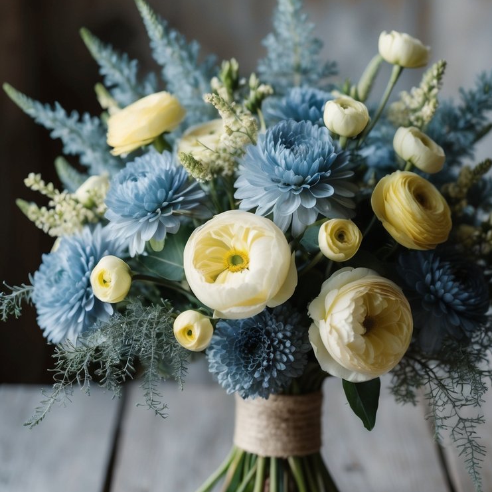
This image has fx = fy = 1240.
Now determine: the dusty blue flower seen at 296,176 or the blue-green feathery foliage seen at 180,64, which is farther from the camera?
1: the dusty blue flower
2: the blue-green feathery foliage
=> 2
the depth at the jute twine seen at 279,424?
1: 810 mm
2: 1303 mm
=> 1
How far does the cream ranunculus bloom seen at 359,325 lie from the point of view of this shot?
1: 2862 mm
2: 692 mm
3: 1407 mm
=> 2
